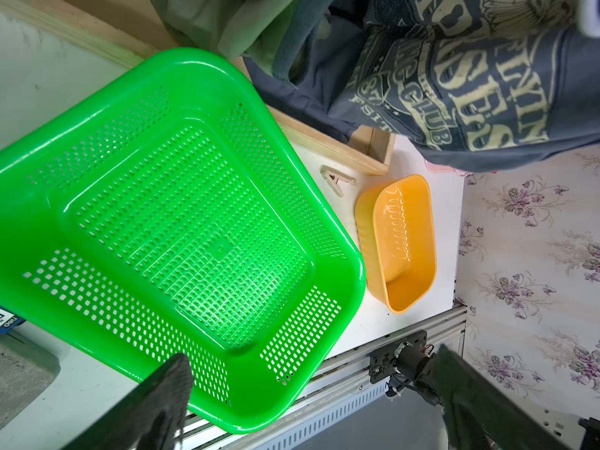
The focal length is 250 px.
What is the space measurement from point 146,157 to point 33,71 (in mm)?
113

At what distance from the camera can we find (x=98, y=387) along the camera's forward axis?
320mm

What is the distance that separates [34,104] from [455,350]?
3.320ft

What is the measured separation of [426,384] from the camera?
52.3 cm

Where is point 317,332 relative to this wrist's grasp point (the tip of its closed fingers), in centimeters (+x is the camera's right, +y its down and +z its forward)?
(2.2, 10.1, 28.6)

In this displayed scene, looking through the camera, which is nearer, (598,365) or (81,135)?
(81,135)

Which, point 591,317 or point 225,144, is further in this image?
point 591,317

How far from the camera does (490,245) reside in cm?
70.5

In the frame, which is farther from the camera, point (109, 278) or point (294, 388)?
point (294, 388)

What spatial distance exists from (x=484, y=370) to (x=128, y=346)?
3.018ft

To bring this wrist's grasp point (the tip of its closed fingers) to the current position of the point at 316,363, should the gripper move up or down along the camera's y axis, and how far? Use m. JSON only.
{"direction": "down", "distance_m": 0.134}

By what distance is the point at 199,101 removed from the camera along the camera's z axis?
0.988ft

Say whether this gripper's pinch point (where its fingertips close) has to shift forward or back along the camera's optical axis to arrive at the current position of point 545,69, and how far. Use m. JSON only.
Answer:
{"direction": "forward", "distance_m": 0.052}

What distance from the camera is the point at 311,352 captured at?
1.196ft

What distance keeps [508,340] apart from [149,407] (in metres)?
0.909

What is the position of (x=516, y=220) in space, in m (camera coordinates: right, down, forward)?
(0.588, -0.012, 0.648)

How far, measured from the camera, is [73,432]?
0.315m

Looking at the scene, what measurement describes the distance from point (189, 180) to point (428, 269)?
0.497 metres

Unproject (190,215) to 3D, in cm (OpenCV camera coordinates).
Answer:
(-14.3, -1.2, 34.2)

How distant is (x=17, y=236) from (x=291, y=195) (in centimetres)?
25.5

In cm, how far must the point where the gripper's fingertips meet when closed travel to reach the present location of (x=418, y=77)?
21.6

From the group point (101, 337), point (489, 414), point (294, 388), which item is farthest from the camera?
point (294, 388)

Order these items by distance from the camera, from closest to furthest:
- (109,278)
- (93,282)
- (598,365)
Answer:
(93,282) → (109,278) → (598,365)

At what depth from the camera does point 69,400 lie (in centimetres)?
30.9

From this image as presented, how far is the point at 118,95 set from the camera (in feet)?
0.704

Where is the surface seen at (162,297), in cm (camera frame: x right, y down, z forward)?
(-17.6, 8.7, 33.7)

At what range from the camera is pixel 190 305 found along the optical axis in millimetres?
356
